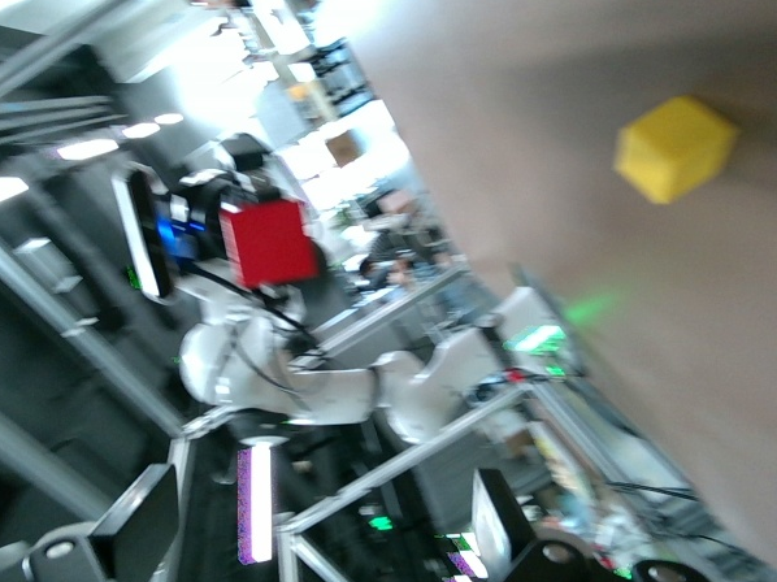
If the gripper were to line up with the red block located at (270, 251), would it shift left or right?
Looks like left.
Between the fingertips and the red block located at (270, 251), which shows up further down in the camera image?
The fingertips are further down in the camera image.
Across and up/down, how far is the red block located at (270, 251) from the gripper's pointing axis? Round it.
You'd move 5 centimeters left and 7 centimeters up.
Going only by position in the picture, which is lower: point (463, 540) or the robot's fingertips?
Point (463, 540) is lower in the picture.
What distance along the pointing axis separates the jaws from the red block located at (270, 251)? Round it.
17 centimeters along the approach axis.
